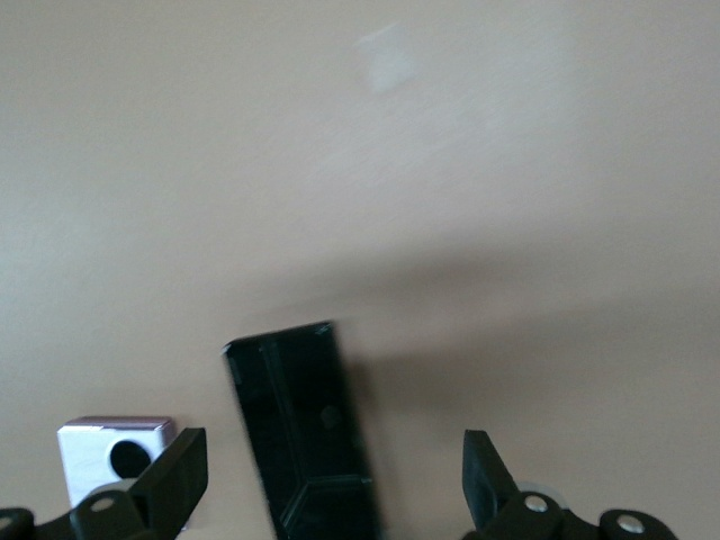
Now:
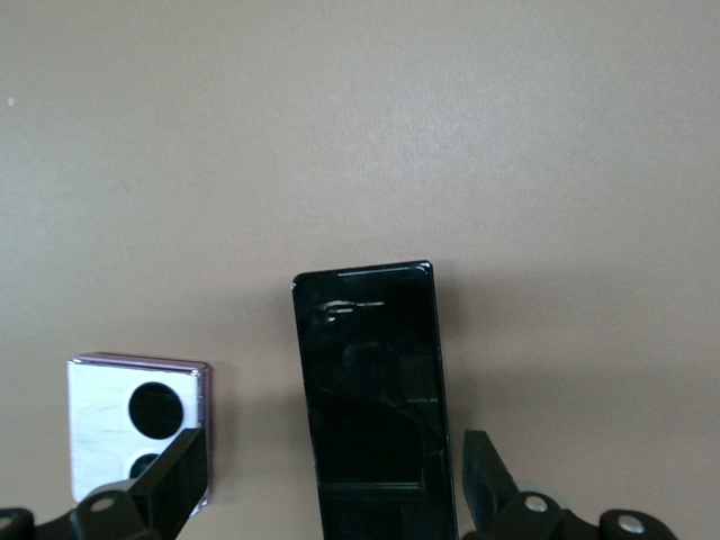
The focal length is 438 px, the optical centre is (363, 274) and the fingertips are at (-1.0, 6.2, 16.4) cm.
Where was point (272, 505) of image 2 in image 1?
[238, 526]
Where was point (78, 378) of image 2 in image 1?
[67, 442]
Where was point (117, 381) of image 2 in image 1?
[98, 442]
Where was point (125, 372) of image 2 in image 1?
[103, 434]
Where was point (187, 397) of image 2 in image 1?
[154, 449]
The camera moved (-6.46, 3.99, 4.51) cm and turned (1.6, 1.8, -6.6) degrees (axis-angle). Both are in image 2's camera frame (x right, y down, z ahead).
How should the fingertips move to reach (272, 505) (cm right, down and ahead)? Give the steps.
Same point in image 1: (238, 526)
Lens distortion: small
With the camera's turn undone = (238, 526) rotated by (-1.6, -1.8, 6.6) degrees = (191, 528)
Shift in x = 191 - 272 = -81 px
Pixels from centre = 191 - 363 = -172 px
Depth = (focal length · move right - pixels from centre · move ahead) / shift = (438 · (-6.46) - (-172) · 4.51) / (-81) = (-2829.48 - (-775.72)) / (-81) = -2053.76 / (-81) = 25.4 cm
Right of the camera ≈ -5.3 cm
Down from the camera ≈ 13.6 cm
Offset = (right, down, depth) - fingertips = (-5.3, 13.6, 25.4) - (-1.0, 6.2, 16.4) = (-4.3, 7.4, 9.0) cm
Is that point where the fingertips would close? no
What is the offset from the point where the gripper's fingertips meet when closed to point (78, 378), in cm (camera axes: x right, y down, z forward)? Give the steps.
Same point in image 1: (67, 442)
Lens distortion: small
With the camera's turn undone = (67, 442) rotated by (-1.6, -1.8, 6.6) degrees = (24, 423)
Shift in x = 24 - 78 = -54 px
Pixels from centre = 24 - 363 = -339 px
Depth = (focal length · move right - pixels from centre · move ahead) / shift = (438 · (-6.46) - (-339) · 4.51) / (-54) = (-2829.48 - (-1528.89)) / (-54) = -1300.59 / (-54) = 24.1 cm
Right of the camera ≈ -15.9 cm
Down from the camera ≈ 5.8 cm
Offset = (right, down, depth) - fingertips = (-15.9, 5.8, 24.1) - (-1.0, 6.2, 16.4) = (-14.9, -0.4, 7.7) cm
Is that point where the fingertips would close? no
